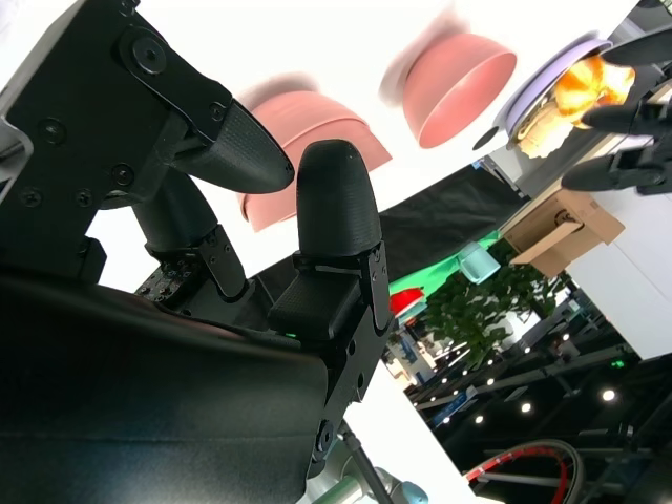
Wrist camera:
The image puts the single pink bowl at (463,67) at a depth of 337 millimeters.
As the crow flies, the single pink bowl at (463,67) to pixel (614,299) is 2477 millimeters.
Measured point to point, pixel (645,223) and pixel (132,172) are 2450 millimeters apart.
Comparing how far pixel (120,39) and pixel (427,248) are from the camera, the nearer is pixel (120,39).
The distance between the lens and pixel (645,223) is 1985 millimeters.
